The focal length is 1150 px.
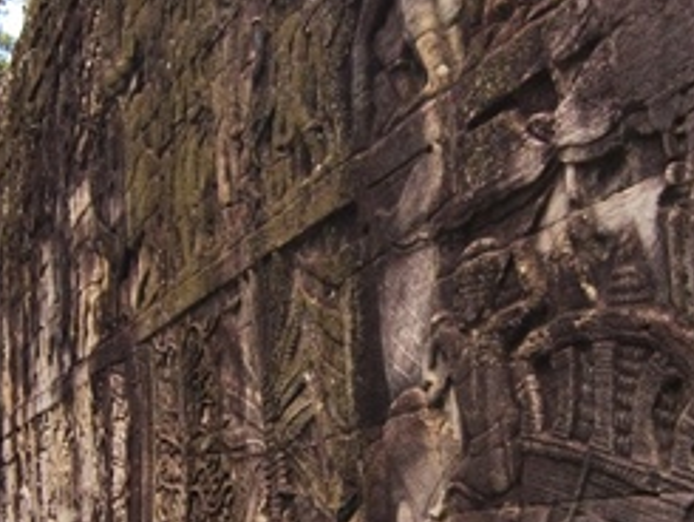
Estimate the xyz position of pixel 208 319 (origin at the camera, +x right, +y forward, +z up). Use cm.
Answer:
(-42, 355, -18)

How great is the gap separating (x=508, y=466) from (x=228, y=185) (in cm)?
173

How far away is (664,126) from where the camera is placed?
1.64 metres

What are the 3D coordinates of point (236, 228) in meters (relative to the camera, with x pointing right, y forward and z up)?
(-0.31, 3.35, 0.09)

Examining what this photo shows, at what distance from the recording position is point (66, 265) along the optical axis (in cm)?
557

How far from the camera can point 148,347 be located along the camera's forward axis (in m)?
4.14

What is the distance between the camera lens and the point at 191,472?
11.9ft

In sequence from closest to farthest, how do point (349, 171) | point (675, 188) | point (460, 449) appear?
point (675, 188) < point (460, 449) < point (349, 171)

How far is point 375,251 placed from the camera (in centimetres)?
250

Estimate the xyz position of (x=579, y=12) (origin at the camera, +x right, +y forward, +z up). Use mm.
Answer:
(368, 1848, 387)

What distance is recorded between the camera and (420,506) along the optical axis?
225cm

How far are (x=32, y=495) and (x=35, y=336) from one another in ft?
2.82

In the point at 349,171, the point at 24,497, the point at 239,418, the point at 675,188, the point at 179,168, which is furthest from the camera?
the point at 24,497

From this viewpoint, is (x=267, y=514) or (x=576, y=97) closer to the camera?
(x=576, y=97)

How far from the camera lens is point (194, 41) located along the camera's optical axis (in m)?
3.85

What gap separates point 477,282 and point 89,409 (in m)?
3.33

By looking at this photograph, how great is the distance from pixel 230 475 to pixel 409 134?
1375mm

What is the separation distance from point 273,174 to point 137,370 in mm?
1429

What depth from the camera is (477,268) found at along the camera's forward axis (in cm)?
206

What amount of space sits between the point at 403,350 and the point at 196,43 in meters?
1.79

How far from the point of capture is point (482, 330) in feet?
6.68

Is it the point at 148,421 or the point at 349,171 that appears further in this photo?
the point at 148,421

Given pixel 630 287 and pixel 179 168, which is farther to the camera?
pixel 179 168
